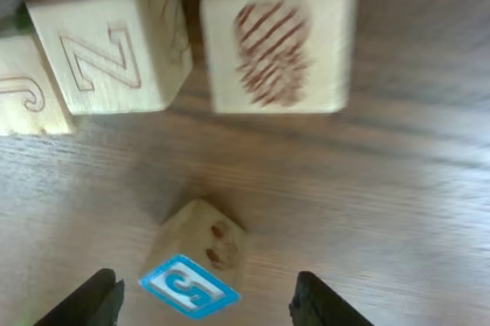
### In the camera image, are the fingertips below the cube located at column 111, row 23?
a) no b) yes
b)

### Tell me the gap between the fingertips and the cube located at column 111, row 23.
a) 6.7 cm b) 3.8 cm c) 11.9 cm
a)

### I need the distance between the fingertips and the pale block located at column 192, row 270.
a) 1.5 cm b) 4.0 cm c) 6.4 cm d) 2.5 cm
b)

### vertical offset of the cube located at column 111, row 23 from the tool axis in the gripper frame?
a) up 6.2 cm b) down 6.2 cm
a)

